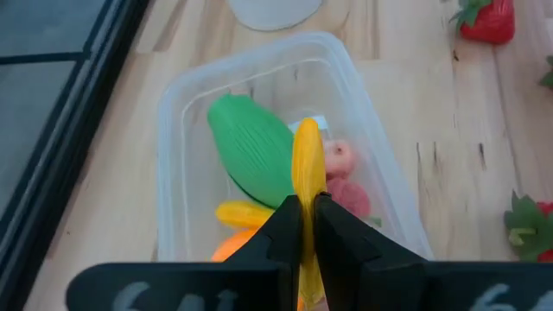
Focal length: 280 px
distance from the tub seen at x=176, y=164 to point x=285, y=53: 3.7 in
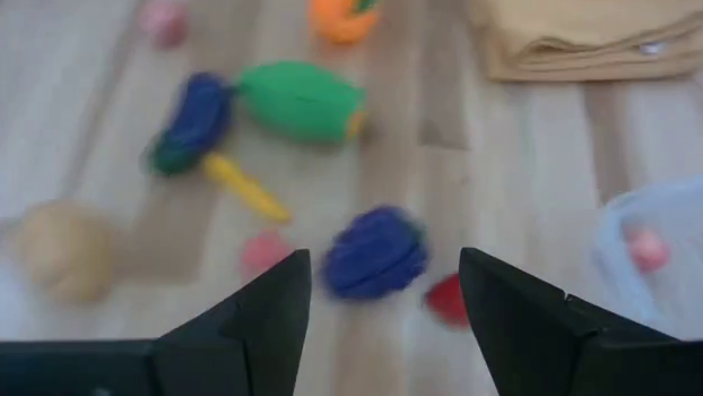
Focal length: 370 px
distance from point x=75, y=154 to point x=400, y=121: 9.0 in
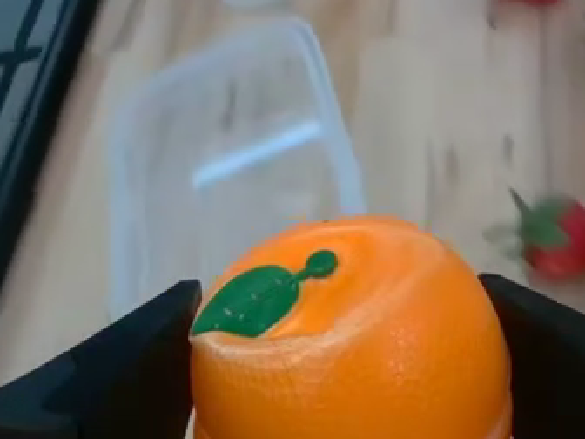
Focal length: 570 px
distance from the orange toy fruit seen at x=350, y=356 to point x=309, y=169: 9.3 in
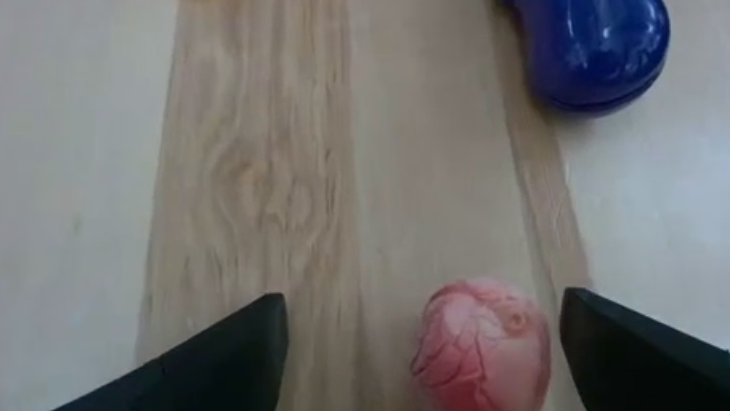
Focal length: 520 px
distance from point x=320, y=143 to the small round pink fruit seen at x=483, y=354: 2.6 in
